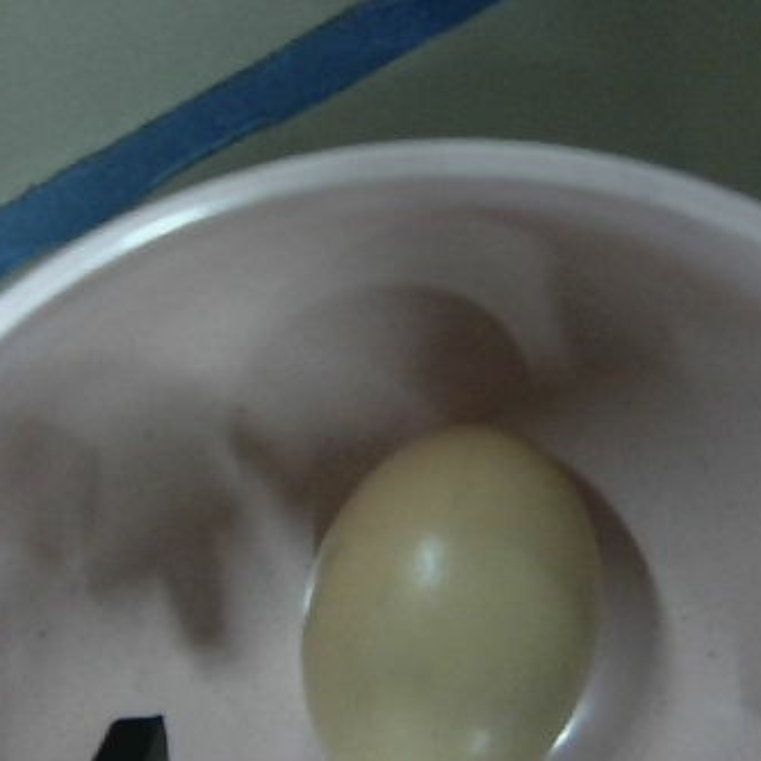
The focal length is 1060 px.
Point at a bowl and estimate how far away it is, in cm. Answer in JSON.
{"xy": [64, 541], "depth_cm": 15.7}
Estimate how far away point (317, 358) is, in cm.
16.3
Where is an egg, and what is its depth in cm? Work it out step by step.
Pixel: (449, 632)
Edges: (311, 597), (593, 649)
Apparent size = sqrt((593 - 311)^2 + (649 - 597)^2) = 287 px
Physical size: about 4.2 cm
Distance from the camera = focal length * physical size / apparent size = 1060 * 4.2 / 287 = 15.5 cm
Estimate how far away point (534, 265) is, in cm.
15.2
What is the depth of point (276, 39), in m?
0.17
